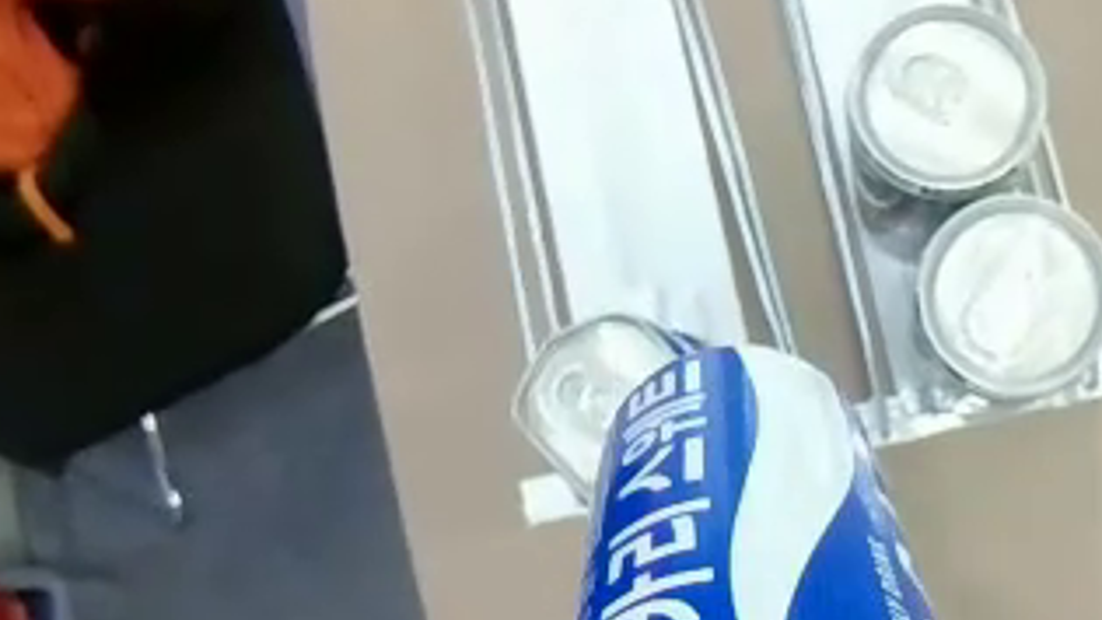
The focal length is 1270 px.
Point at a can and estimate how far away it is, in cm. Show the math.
Pixel: (1019, 278)
Edges: (1018, 197), (1018, 401)
Apparent size = 401 - 197 = 204 px
Physical size ≈ 5.5 cm
Depth = focal length * physical size / apparent size = 1270 * 5.5 / 204 = 34.2 cm
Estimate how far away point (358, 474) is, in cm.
147.7
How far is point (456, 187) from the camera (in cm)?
50.8
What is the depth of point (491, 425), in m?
0.503
